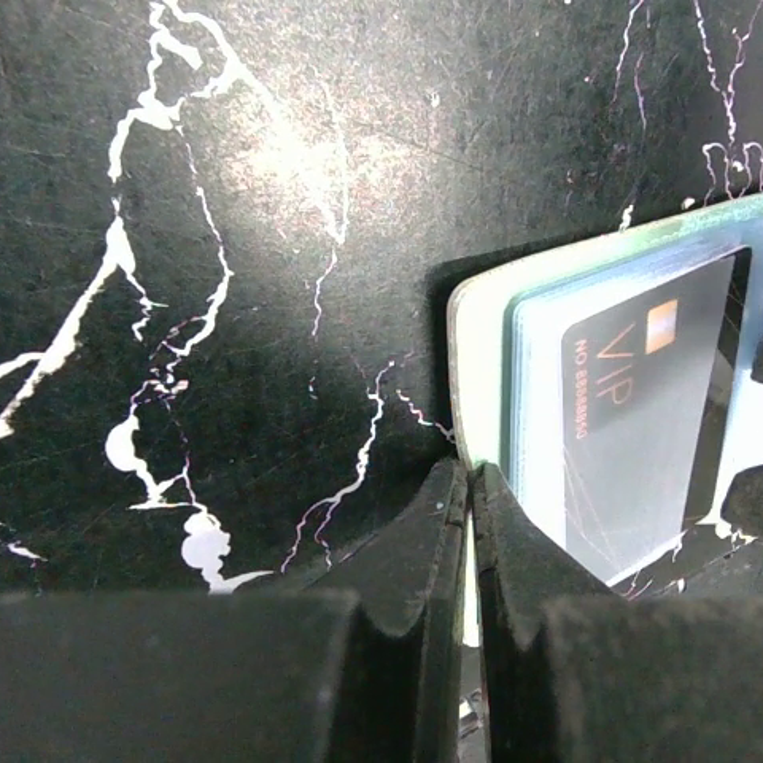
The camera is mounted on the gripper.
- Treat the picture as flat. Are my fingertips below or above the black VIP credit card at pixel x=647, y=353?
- below
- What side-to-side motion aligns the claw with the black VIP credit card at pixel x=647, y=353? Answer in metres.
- 0.039 m to the right
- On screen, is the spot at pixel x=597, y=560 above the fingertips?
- no
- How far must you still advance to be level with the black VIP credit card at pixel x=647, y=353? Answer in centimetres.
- 1.9 cm
